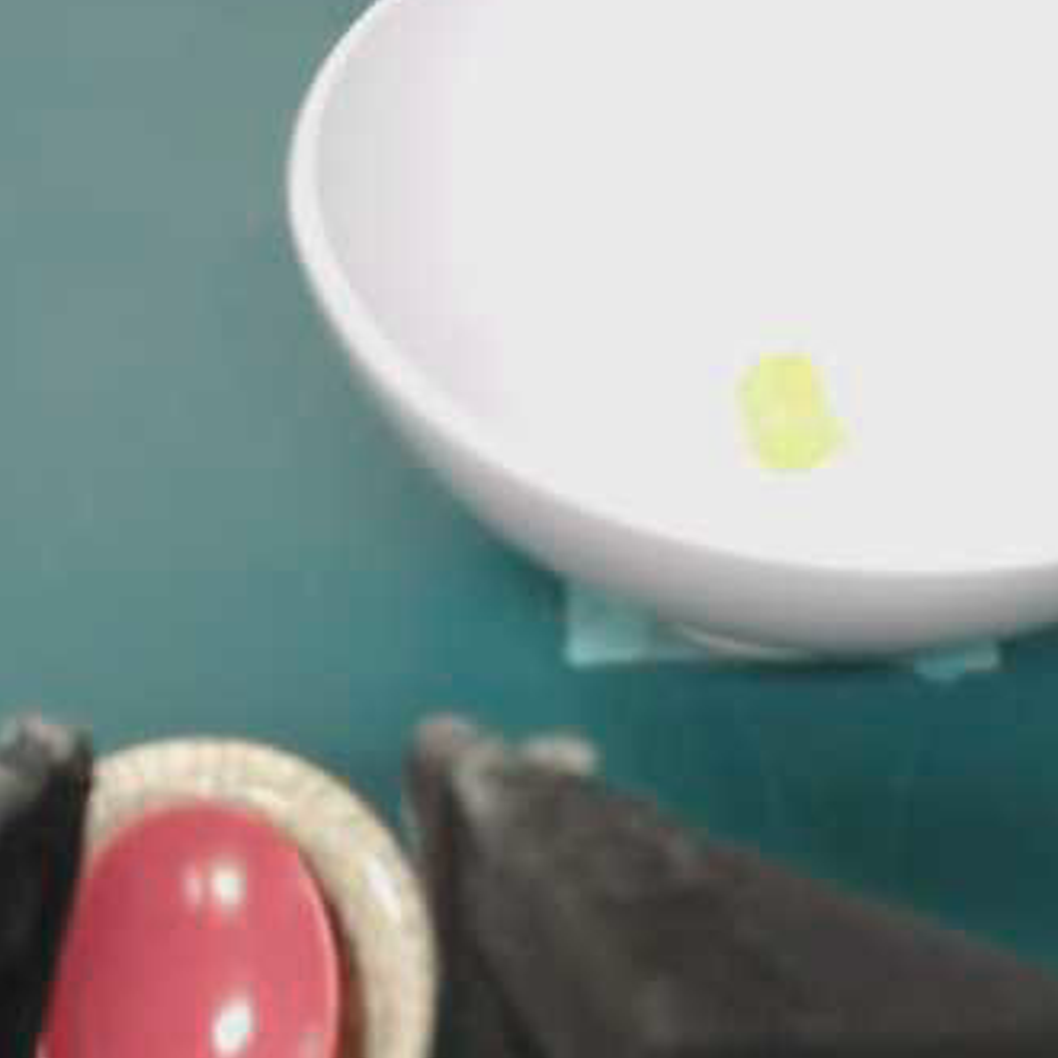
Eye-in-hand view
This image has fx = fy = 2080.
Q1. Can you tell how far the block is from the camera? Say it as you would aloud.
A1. Thirteen inches.

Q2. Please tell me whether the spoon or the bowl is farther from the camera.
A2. The bowl.

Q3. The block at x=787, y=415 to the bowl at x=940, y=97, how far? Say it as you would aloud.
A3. Three inches.

